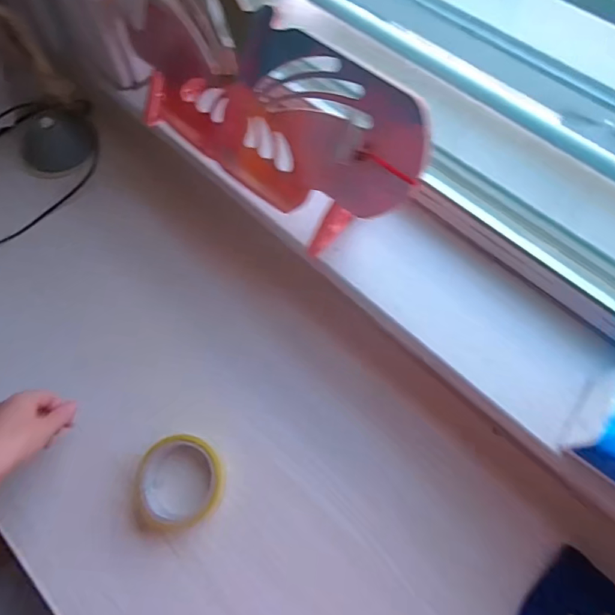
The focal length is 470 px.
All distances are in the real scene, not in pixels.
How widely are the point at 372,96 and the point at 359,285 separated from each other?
0.233 metres

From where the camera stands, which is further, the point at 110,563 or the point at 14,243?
the point at 14,243

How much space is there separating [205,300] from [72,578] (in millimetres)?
353

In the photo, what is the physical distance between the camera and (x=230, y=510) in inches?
24.18

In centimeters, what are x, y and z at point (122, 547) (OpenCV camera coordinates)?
(-22.0, 27.6, 59.4)

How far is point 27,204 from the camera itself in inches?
28.22

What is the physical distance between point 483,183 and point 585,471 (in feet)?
1.085

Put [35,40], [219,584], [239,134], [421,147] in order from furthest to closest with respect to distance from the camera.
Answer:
[35,40] → [219,584] → [239,134] → [421,147]

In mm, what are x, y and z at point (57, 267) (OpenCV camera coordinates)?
(-373, -63, 683)

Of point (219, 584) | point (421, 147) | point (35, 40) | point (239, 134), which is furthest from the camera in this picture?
point (35, 40)

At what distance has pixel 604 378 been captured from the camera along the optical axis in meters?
0.531

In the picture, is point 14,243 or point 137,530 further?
point 14,243

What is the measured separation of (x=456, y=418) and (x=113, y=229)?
1.829 ft

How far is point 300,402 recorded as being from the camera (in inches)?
24.96

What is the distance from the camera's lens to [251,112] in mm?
514

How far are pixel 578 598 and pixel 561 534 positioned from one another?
0.058 metres

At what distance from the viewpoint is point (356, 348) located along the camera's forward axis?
2.179 feet

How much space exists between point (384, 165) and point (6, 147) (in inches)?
26.00

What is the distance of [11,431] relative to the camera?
0.490 meters

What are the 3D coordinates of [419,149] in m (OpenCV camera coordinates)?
(0.100, -0.145, 0.416)

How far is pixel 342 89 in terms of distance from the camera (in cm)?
43.0

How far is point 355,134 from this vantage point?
439 millimetres

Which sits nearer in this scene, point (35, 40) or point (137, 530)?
point (137, 530)
